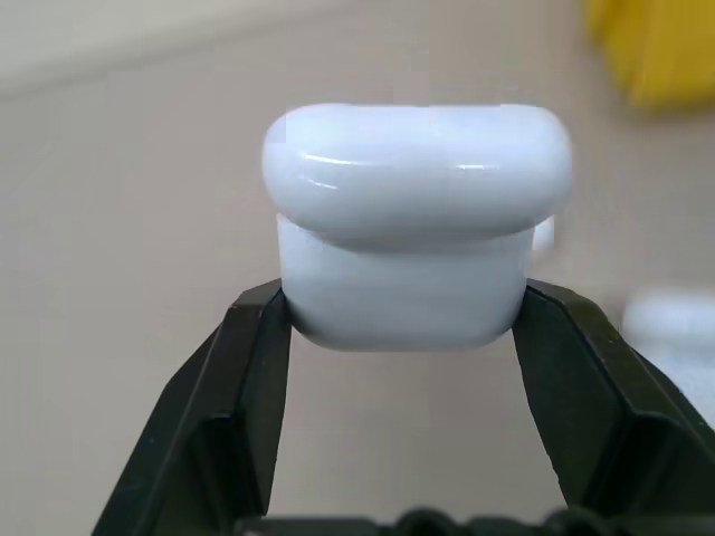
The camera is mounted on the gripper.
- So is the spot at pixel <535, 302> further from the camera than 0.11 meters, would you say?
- nope
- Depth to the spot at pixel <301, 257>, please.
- roughly 0.080 meters
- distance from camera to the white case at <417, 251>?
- roughly 0.076 meters
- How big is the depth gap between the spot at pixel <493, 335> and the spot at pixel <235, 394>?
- roughly 0.024 meters
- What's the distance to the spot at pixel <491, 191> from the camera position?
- roughly 0.065 meters
